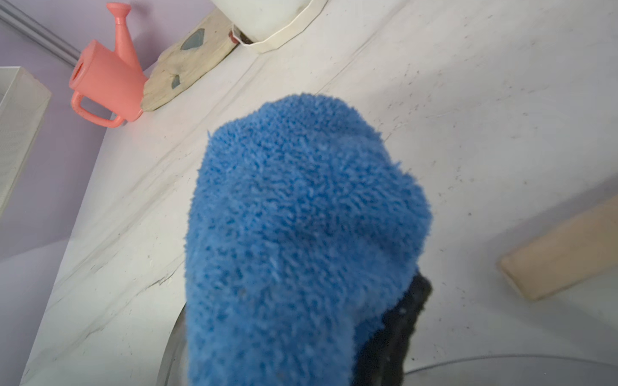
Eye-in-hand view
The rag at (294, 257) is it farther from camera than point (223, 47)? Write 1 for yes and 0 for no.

0

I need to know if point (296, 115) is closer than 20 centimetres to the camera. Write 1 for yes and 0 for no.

1

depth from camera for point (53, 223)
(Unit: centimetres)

From the lens, point (53, 223) is about 54.5 centimetres away.

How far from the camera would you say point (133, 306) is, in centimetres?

As far as I can tell, point (133, 306) is 33.7 centimetres from the camera.

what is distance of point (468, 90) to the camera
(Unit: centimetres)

From where the picture was taken, point (468, 90) is about 22.2 centimetres away.

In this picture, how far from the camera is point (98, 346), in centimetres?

The camera is separated from point (98, 346) by 34.7 centimetres.

